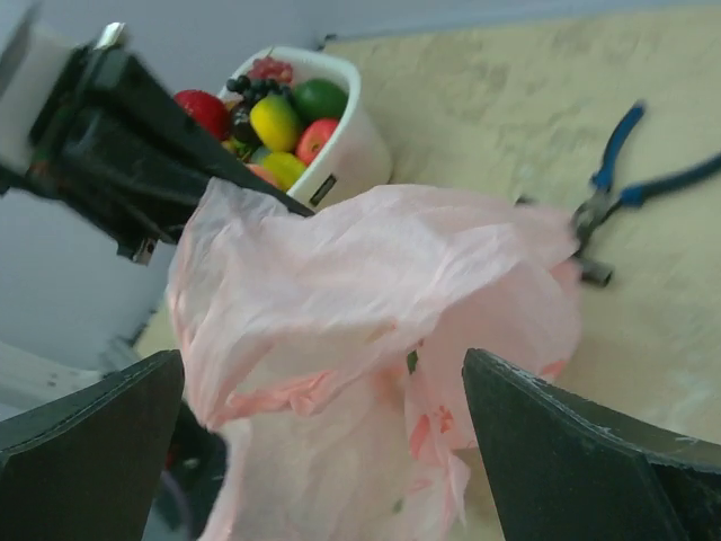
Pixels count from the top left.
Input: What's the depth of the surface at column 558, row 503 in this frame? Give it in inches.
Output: 3.5 inches
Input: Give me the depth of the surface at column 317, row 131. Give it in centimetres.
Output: 60.9 centimetres
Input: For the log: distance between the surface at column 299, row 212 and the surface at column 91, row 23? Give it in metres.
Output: 0.718 metres
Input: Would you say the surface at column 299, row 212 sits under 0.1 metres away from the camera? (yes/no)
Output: No
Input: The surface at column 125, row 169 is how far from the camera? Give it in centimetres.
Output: 20.1 centimetres
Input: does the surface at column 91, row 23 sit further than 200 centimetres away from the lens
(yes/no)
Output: No
